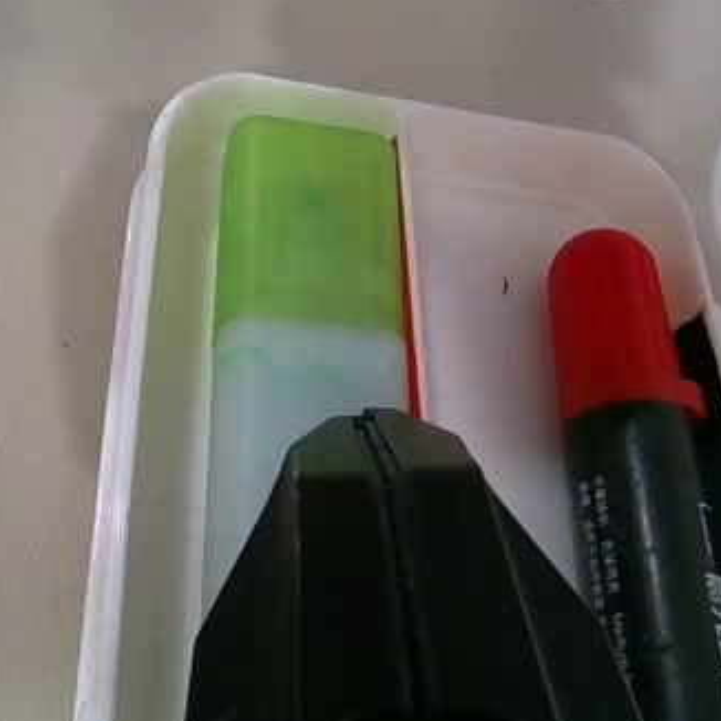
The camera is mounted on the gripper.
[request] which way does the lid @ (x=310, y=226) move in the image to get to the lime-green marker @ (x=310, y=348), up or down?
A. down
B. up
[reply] A
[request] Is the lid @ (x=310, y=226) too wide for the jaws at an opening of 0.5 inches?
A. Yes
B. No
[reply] A
